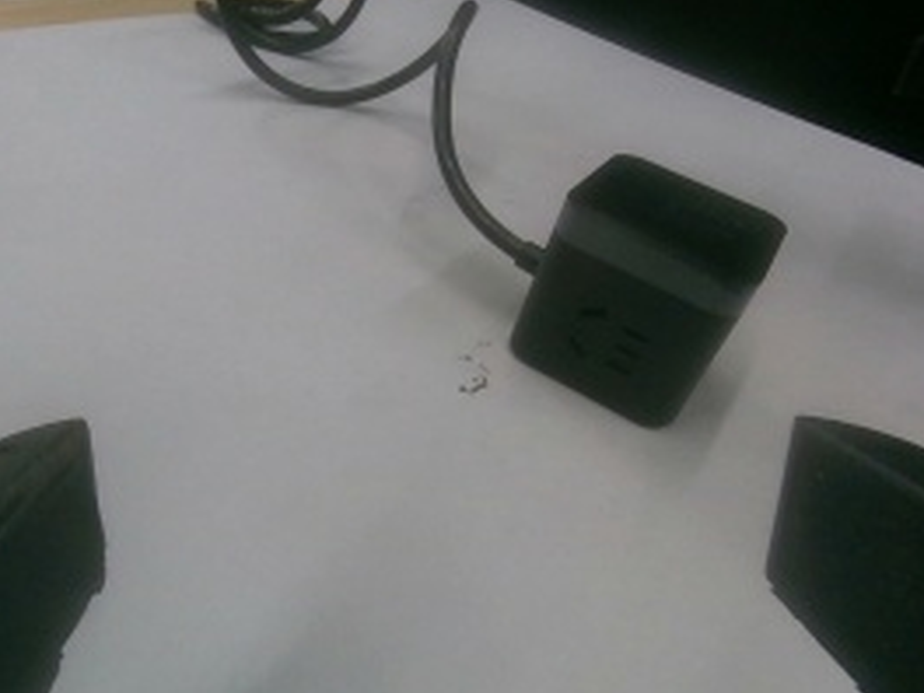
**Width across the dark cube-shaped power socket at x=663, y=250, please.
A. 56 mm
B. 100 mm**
A. 56 mm

